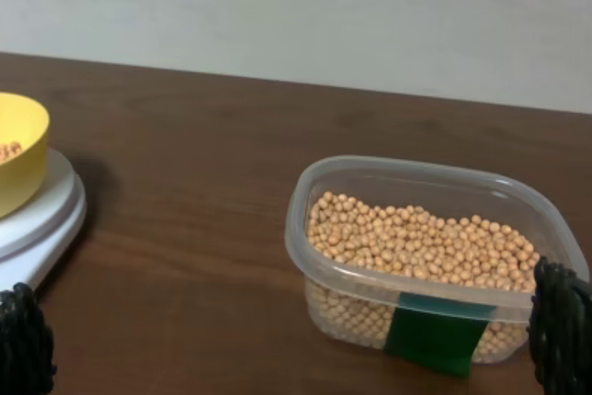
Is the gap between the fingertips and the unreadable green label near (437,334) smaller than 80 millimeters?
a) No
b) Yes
a) No
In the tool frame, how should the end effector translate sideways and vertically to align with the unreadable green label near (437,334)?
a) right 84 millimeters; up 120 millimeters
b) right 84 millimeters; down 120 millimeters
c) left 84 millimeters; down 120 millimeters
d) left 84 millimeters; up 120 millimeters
b) right 84 millimeters; down 120 millimeters
